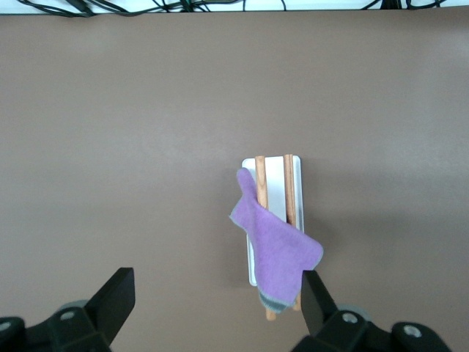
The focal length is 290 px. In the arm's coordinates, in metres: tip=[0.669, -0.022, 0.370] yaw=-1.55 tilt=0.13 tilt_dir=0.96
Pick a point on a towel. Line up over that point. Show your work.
Towel: at (286, 252)
Where the gripper would land: (249, 218)
Error right in the picture ≈ 0.054 m
Error up in the picture ≈ -0.049 m
Picture right, in the arm's axes = (cos(yaw), sin(yaw)) = (cos(-1.55), sin(-1.55)) = (0.021, -1.000)
Picture up, in the arm's axes = (-sin(yaw), cos(yaw)) = (1.000, 0.021)
Move = error right * picture right + error up * picture up = 0.054 * (0.021, -1.000) + (-0.049) * (1.000, 0.021) = (-0.048, -0.055) m
Target = tip + move = (0.669, -0.022) + (-0.048, -0.055) = (0.621, -0.077) m
Length of the move = sqrt((-0.048)^2 + (-0.055)^2) = 0.073 m
Lined up already (within 0.02 m)? 0.073 >= 0.02, so no
